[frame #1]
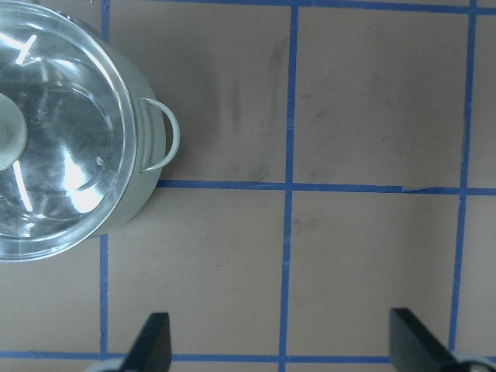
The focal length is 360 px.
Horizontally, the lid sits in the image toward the left.
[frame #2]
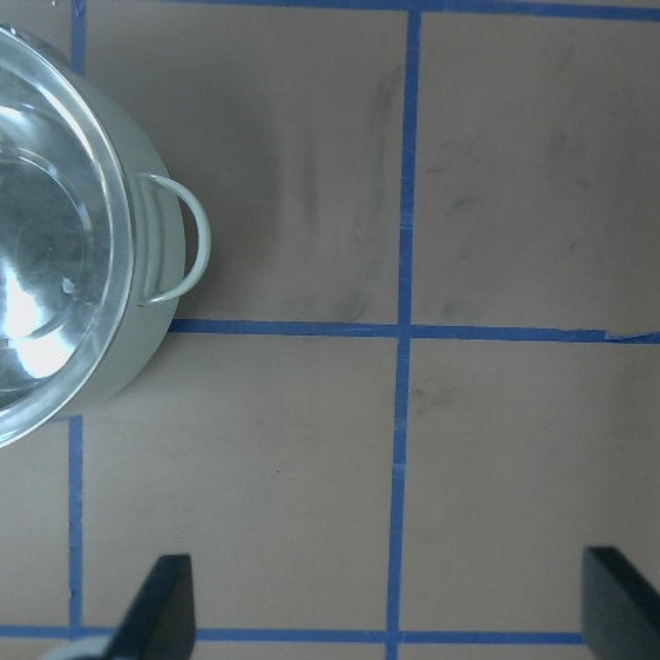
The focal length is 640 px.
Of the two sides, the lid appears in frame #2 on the left.
